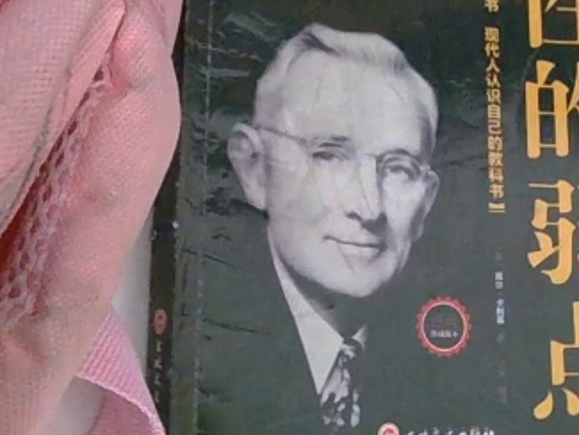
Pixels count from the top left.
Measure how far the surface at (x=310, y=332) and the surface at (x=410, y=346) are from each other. Somewhere around 1.1 inches.
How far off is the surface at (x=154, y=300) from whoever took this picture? Its depth is about 6.7 inches.
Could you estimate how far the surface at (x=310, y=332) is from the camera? 7.1 inches or so.
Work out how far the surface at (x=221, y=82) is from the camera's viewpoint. I'd estimate 7.1 inches.
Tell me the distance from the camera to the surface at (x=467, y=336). Roughly 7.5 inches.
